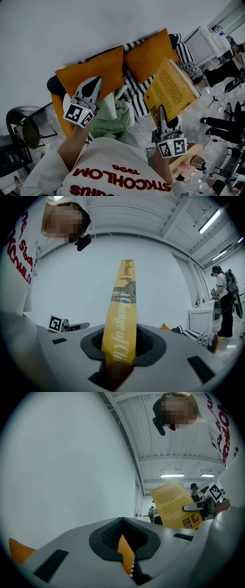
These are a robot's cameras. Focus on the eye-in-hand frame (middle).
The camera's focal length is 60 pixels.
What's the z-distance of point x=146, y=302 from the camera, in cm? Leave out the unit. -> 74.6
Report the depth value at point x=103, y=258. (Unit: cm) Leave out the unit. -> 83.5
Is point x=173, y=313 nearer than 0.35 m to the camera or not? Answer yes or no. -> No
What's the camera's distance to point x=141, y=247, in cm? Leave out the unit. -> 103.9
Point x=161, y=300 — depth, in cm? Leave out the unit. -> 78.9
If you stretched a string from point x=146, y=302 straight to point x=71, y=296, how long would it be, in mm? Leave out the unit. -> 1016
